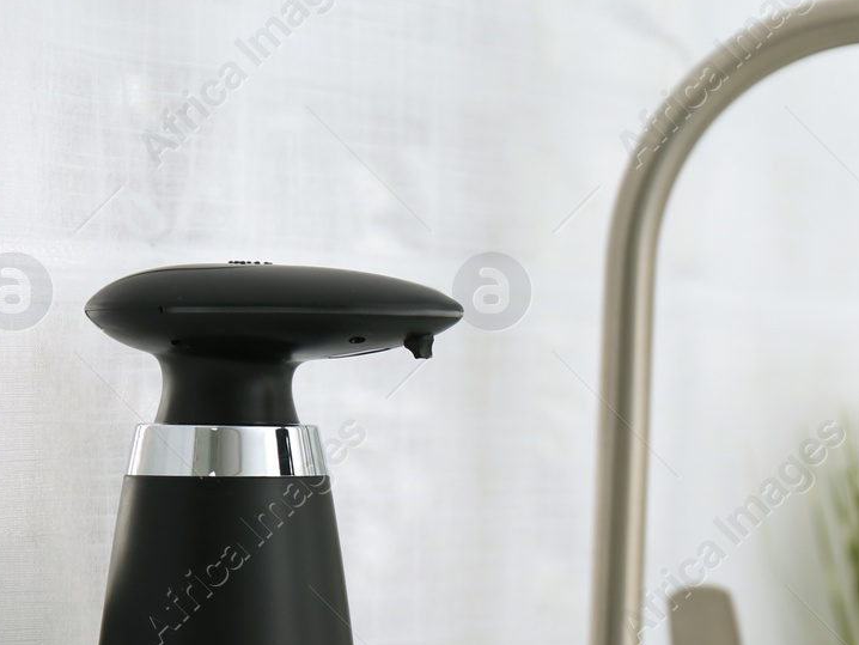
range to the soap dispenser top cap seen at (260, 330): 58.9 cm
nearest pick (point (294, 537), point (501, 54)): point (294, 537)
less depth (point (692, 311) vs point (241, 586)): point (241, 586)
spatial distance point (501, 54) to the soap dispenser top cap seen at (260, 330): 20.7 cm
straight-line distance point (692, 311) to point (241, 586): 29.4 cm
